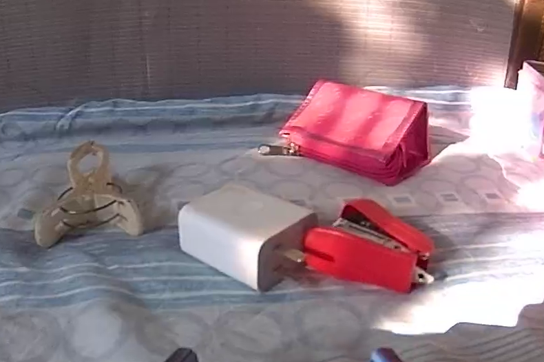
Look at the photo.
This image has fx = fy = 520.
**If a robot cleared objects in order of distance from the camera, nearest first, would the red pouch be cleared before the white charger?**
no

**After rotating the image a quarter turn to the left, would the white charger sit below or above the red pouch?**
below

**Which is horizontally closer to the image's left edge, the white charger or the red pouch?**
the white charger

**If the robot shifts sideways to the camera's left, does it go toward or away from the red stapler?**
away from

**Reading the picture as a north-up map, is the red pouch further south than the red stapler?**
no

